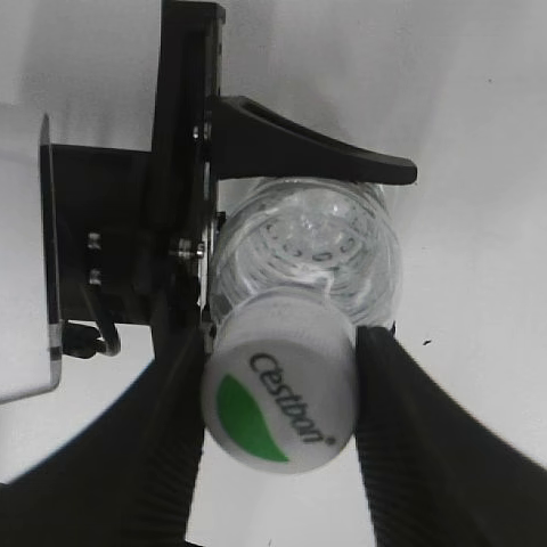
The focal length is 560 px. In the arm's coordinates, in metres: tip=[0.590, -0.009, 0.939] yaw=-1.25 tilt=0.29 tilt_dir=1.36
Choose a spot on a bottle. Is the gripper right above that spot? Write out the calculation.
Bottle: pixel (305, 270)
Spot straight below the gripper: (282, 369)
Gap right in the image: about -0.004 m
Gap up in the image: about 0.008 m
Image right, in the arm's axes = (cos(yaw), sin(yaw)) = (cos(-1.25), sin(-1.25)) = (0.315, -0.949)
Image up, in the arm's axes = (-sin(yaw), cos(yaw)) = (0.949, 0.315)
Move = gap right * image right + gap up * image up = -0.004 * (0.315, -0.949) + 0.008 * (0.949, 0.315) = (0.006, 0.006) m
New position = tip + move = (0.590, -0.009) + (0.006, 0.006) = (0.596, -0.003) m
Distance to move = sqrt(0.006^2 + 0.006^2) = 0.008 m
Lined up (within 0.02 m)? 0.008 < 0.02, so yes
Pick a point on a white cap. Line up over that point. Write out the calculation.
White cap: pixel (280, 378)
Spot straight below the gripper: (282, 369)
Gap right in the image: about 0.003 m
Gap up in the image: about 0.006 m
Image right, in the arm's axes = (cos(yaw), sin(yaw)) = (cos(-1.25), sin(-1.25)) = (0.315, -0.949)
Image up, in the arm's axes = (-sin(yaw), cos(yaw)) = (0.949, 0.315)
Move = gap right * image right + gap up * image up = 0.003 * (0.315, -0.949) + 0.006 * (0.949, 0.315) = (0.007, -0.001) m
New position = tip + move = (0.590, -0.009) + (0.007, -0.001) = (0.597, -0.010) m
Distance to move = sqrt(0.007^2 + (-0.001)^2) = 0.007 m
Lined up already (within 0.02 m)? 0.007 < 0.02, so yes
